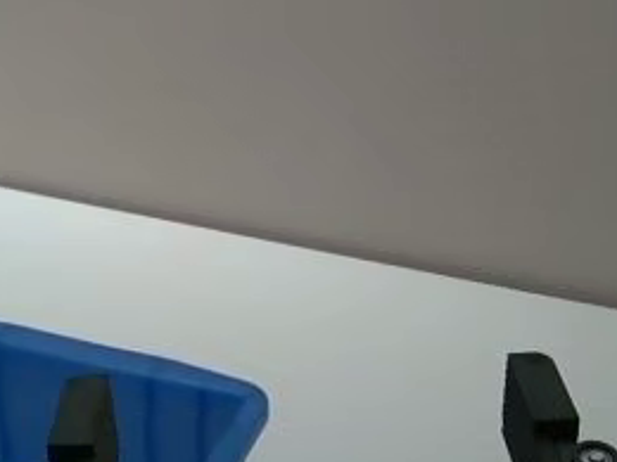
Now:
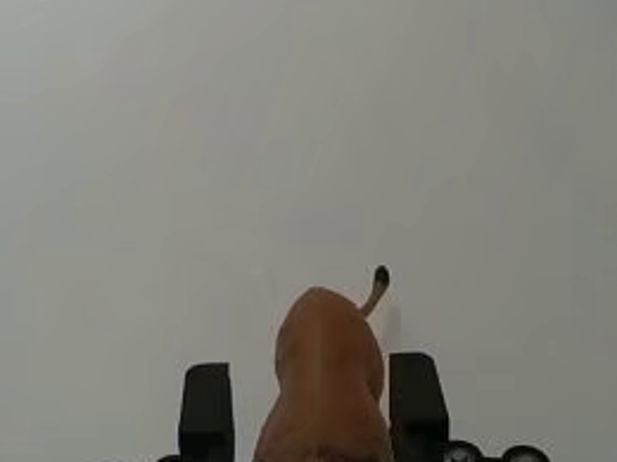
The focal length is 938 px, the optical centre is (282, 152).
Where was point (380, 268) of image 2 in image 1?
out of view
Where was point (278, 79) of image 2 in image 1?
out of view
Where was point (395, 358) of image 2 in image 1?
out of view
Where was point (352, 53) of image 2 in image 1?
out of view
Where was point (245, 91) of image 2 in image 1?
out of view
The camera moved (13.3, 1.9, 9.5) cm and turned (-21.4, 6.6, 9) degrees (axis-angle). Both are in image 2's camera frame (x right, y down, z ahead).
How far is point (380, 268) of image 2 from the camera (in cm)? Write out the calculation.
Match in image 1: out of view, so can't triangulate
Depth by eye ~ 27.4 cm
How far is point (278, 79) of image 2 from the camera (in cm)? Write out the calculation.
Match in image 1: out of view, so can't triangulate
Depth by eye ~ 34.1 cm
